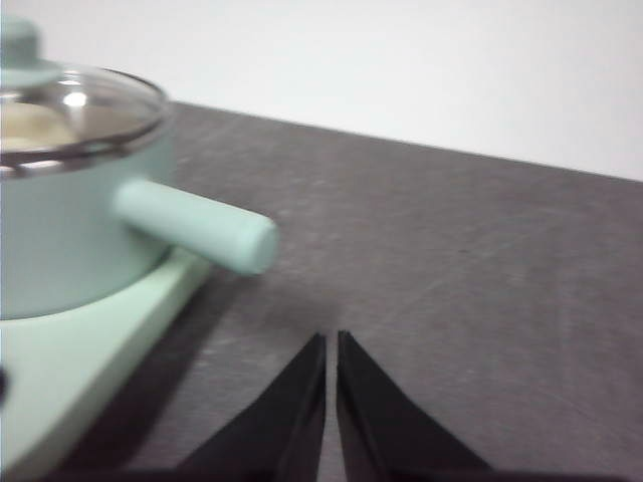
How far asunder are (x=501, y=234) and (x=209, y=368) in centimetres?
34.2

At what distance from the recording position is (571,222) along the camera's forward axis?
21.09 inches

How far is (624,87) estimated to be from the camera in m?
0.61

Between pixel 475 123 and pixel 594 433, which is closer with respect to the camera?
pixel 594 433

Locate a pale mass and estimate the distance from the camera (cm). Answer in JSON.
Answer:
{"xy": [30, 125], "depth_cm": 24.2}

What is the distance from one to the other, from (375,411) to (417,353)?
10.12 inches

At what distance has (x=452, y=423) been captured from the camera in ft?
0.92

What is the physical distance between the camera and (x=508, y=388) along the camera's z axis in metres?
0.31

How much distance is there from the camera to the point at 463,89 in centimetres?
65.2

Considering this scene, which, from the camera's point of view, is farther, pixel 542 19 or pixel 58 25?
pixel 58 25

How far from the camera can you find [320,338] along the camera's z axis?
0.12 metres

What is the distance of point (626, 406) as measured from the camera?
30.7cm

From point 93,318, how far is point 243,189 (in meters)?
0.29

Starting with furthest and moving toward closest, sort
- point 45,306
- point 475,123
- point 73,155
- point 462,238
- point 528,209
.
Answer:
point 475,123 > point 528,209 > point 462,238 > point 45,306 > point 73,155

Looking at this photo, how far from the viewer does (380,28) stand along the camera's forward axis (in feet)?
2.07

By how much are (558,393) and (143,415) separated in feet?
0.88

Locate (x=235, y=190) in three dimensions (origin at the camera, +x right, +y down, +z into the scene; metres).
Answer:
(-0.106, -0.055, 0.509)

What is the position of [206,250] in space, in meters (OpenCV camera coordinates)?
(-0.060, 0.005, 0.219)
